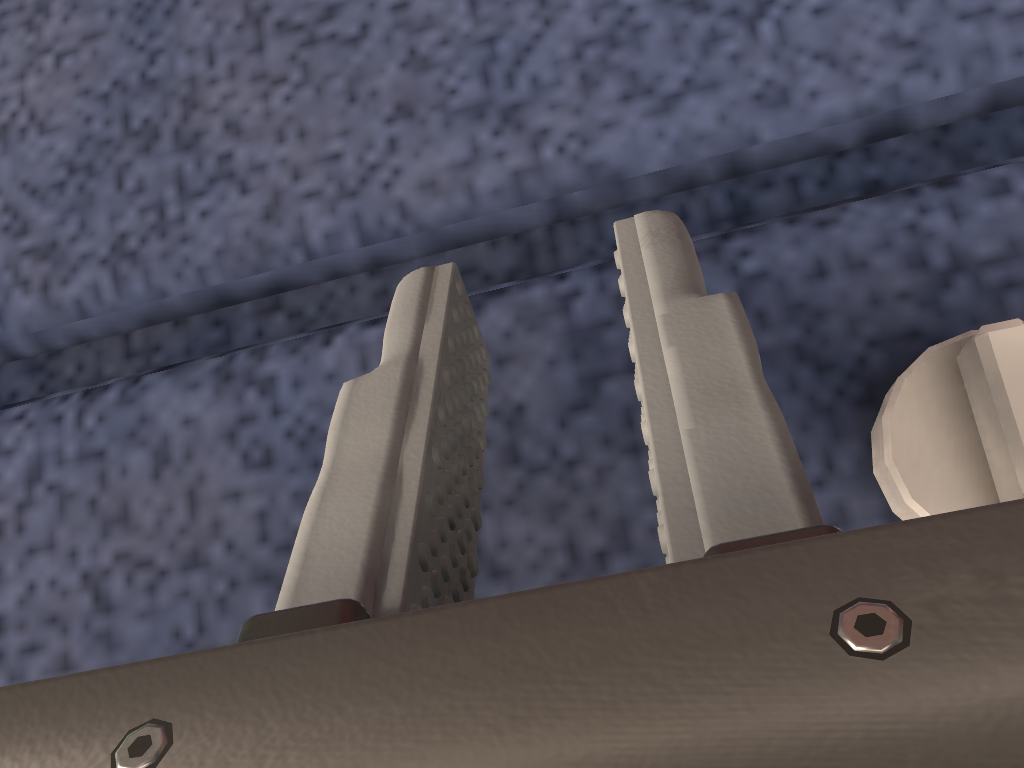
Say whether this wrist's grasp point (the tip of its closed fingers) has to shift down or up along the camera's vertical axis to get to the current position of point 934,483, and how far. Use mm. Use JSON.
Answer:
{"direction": "down", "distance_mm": 30}

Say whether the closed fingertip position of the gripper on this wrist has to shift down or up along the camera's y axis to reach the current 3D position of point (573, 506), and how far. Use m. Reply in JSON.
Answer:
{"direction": "down", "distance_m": 0.037}

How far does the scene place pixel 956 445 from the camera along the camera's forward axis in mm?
143

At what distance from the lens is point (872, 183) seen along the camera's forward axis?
0.180 metres

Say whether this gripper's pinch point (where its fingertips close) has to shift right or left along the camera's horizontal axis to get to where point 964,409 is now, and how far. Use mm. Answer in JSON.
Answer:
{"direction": "right", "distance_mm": 65}

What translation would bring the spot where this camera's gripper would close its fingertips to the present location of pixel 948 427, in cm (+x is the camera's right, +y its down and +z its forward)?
(6.2, 2.2, -0.7)

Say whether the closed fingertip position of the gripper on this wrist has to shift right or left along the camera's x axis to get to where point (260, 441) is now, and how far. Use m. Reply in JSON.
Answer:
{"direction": "left", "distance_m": 0.056}

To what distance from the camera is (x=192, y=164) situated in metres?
0.206

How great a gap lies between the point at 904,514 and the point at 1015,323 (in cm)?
3.6

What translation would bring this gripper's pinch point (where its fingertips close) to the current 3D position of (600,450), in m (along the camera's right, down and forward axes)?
(0.010, 0.027, 0.018)

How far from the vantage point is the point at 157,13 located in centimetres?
21.9

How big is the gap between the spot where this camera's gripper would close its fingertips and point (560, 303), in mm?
27

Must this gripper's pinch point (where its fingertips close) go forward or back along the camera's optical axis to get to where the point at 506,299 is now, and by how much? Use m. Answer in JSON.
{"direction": "forward", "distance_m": 0.030}

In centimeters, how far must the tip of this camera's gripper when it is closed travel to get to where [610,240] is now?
4.2

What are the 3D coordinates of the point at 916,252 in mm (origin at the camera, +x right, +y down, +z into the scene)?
(72, -24, 166)

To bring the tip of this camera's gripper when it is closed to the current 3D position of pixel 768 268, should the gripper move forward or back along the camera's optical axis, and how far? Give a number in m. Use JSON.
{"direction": "forward", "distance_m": 0.019}

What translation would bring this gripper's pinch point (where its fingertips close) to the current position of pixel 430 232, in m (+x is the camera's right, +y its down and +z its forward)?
(-0.023, -0.017, 0.041)

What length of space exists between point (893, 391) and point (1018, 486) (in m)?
0.025

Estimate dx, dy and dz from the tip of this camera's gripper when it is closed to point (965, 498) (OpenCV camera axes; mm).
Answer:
(63, 32, -10)
